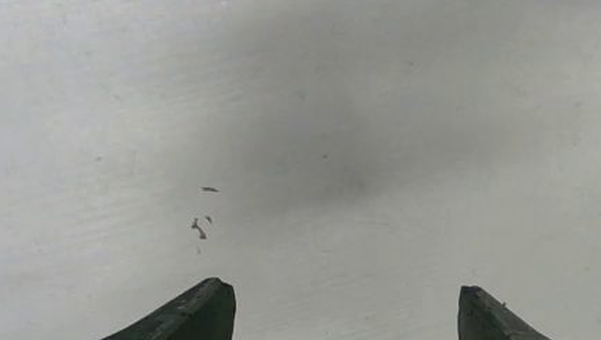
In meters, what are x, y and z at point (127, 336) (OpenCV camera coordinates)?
(-0.030, 0.030, 0.108)

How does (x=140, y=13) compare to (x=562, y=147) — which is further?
(x=562, y=147)

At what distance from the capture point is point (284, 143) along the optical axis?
22.3 centimetres

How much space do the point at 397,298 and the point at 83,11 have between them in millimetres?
155

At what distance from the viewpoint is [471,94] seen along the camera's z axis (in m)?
0.22

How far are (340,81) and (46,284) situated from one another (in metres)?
0.13

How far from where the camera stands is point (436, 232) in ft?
0.78

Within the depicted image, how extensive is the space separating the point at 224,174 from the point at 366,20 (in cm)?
7.4

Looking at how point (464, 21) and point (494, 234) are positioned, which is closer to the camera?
point (464, 21)

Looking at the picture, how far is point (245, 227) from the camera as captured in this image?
23.1cm

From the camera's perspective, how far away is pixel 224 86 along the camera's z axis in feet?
0.71

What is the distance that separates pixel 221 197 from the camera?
22.7cm

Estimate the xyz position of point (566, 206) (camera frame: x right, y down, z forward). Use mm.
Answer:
(109, 15, 237)

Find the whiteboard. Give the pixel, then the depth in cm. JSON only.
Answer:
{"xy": [361, 164], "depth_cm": 22.7}

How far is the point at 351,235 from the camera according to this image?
0.769 feet

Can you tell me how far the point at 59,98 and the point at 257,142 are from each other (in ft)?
0.22

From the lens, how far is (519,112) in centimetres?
22.4
